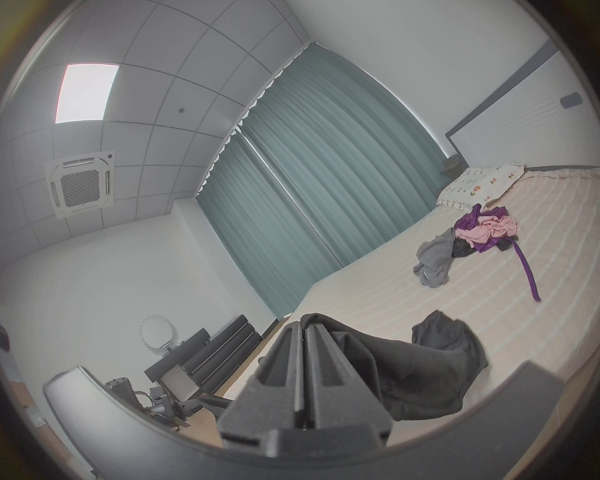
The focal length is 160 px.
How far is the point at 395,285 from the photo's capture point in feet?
2.37

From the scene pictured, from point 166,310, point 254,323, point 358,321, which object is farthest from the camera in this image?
point 254,323

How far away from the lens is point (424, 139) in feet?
4.11

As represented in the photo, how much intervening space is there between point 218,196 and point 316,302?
2.39 m

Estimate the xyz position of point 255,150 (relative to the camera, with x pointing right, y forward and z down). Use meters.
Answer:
(-0.628, 2.061, -1.263)

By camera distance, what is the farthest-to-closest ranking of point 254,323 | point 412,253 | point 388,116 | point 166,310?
point 254,323
point 166,310
point 388,116
point 412,253

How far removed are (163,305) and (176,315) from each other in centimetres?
24.7

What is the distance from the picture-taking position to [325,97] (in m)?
1.51

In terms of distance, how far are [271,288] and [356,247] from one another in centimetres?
154.6

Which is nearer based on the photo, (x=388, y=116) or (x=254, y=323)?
(x=388, y=116)

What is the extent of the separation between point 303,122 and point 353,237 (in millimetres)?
1523

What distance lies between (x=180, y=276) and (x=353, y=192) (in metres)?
2.81

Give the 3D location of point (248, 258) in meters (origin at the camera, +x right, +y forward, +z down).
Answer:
(-0.853, 2.641, 0.303)

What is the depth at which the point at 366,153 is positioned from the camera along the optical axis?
1.54 metres

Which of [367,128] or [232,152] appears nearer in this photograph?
[367,128]

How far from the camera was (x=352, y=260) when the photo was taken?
6.299 feet

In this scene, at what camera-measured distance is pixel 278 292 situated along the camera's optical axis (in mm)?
2573

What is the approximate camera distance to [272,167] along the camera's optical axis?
6.641 ft

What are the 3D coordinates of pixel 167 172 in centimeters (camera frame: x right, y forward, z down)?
(-198.8, 189.6, -101.3)

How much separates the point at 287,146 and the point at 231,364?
9.738 feet

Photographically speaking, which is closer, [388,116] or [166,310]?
[388,116]

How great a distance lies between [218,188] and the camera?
2538mm

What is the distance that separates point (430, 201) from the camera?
1.39 m
